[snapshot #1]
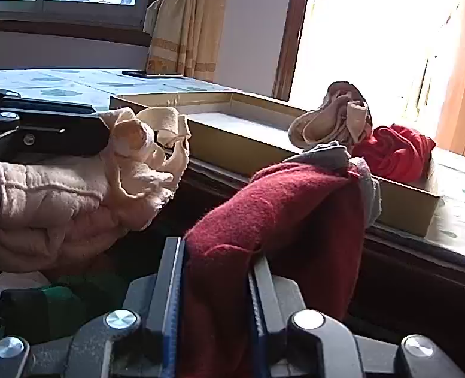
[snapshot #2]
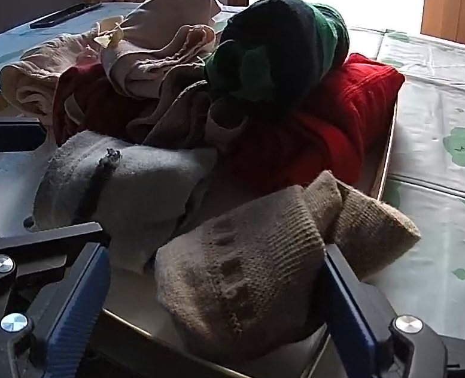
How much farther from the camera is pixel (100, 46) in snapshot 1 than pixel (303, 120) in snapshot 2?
1.154 m

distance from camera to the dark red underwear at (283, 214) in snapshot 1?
0.113 m

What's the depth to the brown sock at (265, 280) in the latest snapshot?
0.104 m

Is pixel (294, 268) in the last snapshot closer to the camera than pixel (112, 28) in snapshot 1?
yes

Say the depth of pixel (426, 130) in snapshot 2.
0.255 m

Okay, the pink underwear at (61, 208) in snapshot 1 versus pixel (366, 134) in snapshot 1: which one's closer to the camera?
the pink underwear at (61, 208) in snapshot 1

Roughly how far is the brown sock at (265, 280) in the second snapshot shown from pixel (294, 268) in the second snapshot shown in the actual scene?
0.009 m

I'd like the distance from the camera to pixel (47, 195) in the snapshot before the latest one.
0.154 m

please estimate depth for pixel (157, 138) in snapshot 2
0.197 m

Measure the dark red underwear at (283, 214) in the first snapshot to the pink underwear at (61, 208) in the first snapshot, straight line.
0.106 m

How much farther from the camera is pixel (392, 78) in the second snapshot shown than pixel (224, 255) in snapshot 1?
0.129 m

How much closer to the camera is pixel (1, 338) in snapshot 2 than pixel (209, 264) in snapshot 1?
0.037 m

